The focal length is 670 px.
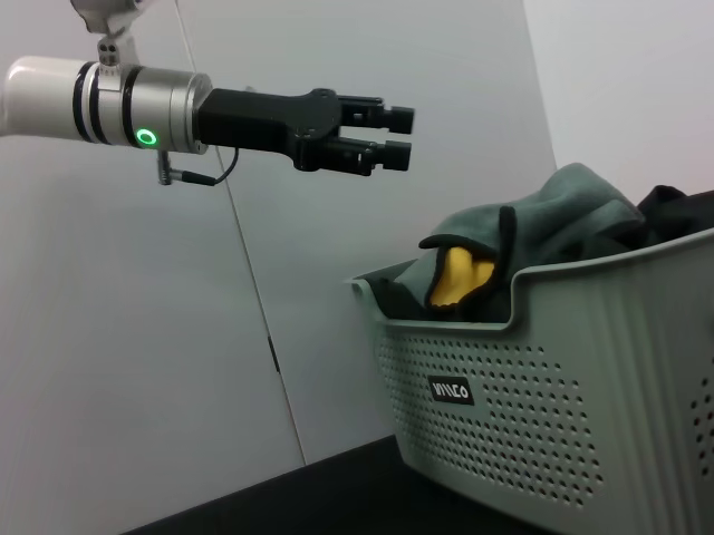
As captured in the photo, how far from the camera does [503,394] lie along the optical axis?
479 millimetres

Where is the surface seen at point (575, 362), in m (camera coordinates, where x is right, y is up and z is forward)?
(0.130, -0.057, 0.420)

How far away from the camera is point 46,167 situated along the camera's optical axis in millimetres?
673

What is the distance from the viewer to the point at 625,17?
68.7 cm

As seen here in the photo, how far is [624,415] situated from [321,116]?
11.18 inches

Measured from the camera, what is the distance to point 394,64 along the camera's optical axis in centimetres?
77.7

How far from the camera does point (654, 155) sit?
69.3 cm

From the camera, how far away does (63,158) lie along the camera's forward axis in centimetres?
67.7

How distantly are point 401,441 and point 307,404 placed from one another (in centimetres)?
14.7

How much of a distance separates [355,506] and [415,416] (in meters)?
0.101

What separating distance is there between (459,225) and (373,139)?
0.206 m

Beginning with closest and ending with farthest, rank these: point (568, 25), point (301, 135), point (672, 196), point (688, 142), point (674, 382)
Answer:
point (674, 382), point (301, 135), point (672, 196), point (688, 142), point (568, 25)

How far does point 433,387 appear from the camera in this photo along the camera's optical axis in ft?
1.819

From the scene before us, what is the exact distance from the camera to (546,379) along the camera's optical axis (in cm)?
44.3

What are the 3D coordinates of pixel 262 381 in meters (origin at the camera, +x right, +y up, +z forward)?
(-0.112, -0.123, 0.741)

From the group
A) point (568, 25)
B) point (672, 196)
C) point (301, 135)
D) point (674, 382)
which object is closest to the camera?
point (674, 382)

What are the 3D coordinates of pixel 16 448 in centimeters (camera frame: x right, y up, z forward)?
(-34.4, -17.6, 67.3)

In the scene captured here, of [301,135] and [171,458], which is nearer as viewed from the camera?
[301,135]

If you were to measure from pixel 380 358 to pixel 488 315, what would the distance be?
0.565 ft

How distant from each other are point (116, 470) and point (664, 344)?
1.810ft

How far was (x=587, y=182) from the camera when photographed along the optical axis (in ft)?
1.621

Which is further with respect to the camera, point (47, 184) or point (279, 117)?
point (47, 184)

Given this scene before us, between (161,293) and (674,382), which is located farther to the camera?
(161,293)
